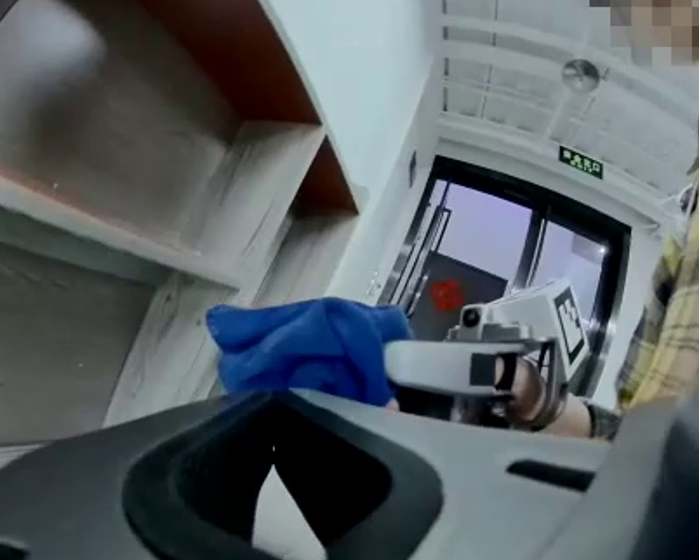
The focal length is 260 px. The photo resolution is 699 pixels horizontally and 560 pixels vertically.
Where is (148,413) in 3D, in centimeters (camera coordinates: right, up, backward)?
(-24.1, -17.6, -24.7)

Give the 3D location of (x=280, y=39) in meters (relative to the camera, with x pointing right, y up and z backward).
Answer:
(-0.047, 0.216, -0.178)

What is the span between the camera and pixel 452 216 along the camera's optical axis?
2698mm

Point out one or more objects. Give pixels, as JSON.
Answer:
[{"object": "small green sign", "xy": [583, 160]}]

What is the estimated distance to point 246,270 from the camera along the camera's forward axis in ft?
0.871

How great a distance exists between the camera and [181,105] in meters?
0.225

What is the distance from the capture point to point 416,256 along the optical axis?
2.568 metres

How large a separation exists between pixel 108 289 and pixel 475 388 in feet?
1.188

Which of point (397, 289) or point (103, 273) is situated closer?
point (103, 273)

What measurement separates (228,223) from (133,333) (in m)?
0.205

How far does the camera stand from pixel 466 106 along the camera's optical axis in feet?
6.348

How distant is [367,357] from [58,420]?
0.409 m

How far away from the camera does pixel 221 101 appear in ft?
0.898

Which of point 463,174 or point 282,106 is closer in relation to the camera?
point 282,106

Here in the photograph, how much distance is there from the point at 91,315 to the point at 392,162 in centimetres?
114.4

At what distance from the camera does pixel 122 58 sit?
0.141 meters

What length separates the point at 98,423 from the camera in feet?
0.819

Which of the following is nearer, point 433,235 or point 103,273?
point 103,273
